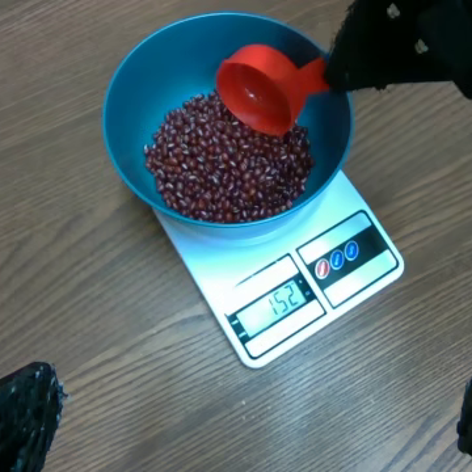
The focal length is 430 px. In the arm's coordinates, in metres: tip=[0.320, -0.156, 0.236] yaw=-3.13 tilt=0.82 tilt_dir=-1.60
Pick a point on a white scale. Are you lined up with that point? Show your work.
White scale: pixel (285, 282)
Spot straight below the gripper: (251, 395)
Error right in the picture ≈ 0.024 m
Error up in the picture ≈ 0.083 m
Picture right, in the arm's axes = (cos(yaw), sin(yaw)) = (cos(-3.13), sin(-3.13)) = (-1.000, -0.012)
Picture up, in the arm's axes = (-sin(yaw), cos(yaw)) = (0.012, -1.000)
Move = error right × picture right + error up × picture up = 0.024 × (-1.000, -0.012) + 0.083 × (0.012, -1.000) = (-0.023, -0.083) m
New position = tip + move = (0.320, -0.156) + (-0.023, -0.083) = (0.297, -0.239) m
Distance to move = √((-0.023)² + (-0.083)²) = 0.086 m
Lined up (within 0.02 m)? 0.086 ≥ 0.02, so no
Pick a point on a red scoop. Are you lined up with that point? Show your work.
Red scoop: pixel (264, 87)
Spot straight below the gripper: (251, 395)
Error right in the picture ≈ 0.003 m
Error up in the picture ≈ 0.194 m
Picture right, in the arm's axes = (cos(yaw), sin(yaw)) = (cos(-3.13), sin(-3.13)) = (-1.000, -0.012)
Picture up, in the arm's axes = (-sin(yaw), cos(yaw)) = (0.012, -1.000)
Move = error right × picture right + error up × picture up = 0.003 × (-1.000, -0.012) + 0.194 × (0.012, -1.000) = (-0.001, -0.194) m
New position = tip + move = (0.320, -0.156) + (-0.001, -0.194) = (0.319, -0.350) m
Distance to move = √((-0.001)² + (-0.194)²) = 0.194 m
Lined up (within 0.02 m)? 0.194 ≥ 0.02, so no
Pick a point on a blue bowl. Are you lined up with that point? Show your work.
Blue bowl: pixel (165, 72)
Spot straight below the gripper: (251, 395)
Error right in the picture ≈ -0.071 m
Error up in the picture ≈ 0.232 m
Picture right, in the arm's axes = (cos(yaw), sin(yaw)) = (cos(-3.13), sin(-3.13)) = (-1.000, -0.012)
Picture up, in the arm's axes = (-sin(yaw), cos(yaw)) = (0.012, -1.000)
Move = error right × picture right + error up × picture up = -0.071 × (-1.000, -0.012) + 0.232 × (0.012, -1.000) = (0.074, -0.231) m
New position = tip + move = (0.320, -0.156) + (0.074, -0.231) = (0.394, -0.387) m
Distance to move = √(0.074² + (-0.231)²) = 0.243 m
Lined up (within 0.02 m)? 0.243 ≥ 0.02, so no
